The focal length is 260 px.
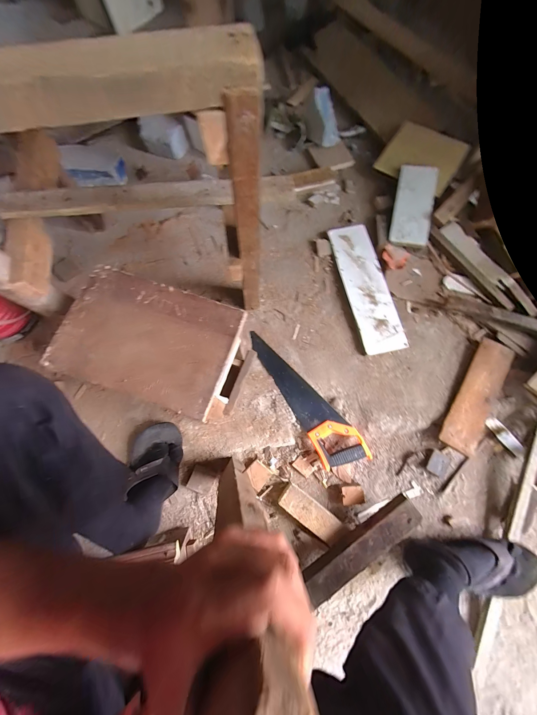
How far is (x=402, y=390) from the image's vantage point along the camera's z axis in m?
0.685

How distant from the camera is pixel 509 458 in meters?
0.679

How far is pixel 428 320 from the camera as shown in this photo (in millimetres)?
737

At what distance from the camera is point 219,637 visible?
126mm

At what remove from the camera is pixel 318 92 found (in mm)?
846

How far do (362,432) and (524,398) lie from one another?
0.450 metres

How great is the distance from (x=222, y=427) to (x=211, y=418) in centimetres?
14.6

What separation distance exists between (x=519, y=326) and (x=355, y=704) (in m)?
0.848

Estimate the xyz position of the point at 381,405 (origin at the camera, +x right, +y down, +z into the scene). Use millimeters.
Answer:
(297, 126, 676)

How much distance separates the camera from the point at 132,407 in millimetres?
658

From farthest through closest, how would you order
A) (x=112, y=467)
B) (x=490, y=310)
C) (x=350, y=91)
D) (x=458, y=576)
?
1. (x=350, y=91)
2. (x=490, y=310)
3. (x=458, y=576)
4. (x=112, y=467)

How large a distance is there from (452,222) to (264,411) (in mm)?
795

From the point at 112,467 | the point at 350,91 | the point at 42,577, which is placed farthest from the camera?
the point at 350,91

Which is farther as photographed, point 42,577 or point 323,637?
point 323,637

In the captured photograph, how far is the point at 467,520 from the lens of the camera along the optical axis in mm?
642

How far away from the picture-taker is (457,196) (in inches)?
30.89

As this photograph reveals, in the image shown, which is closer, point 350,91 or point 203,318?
point 203,318

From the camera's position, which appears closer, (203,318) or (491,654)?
(203,318)

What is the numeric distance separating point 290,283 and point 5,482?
27.28 inches

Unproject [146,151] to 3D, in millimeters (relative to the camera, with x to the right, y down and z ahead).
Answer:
(-425, -718, 897)

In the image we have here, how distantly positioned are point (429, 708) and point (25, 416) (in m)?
0.532

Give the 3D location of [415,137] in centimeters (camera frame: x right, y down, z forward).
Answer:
(45.3, -68.1, 79.4)

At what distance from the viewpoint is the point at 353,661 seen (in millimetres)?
309
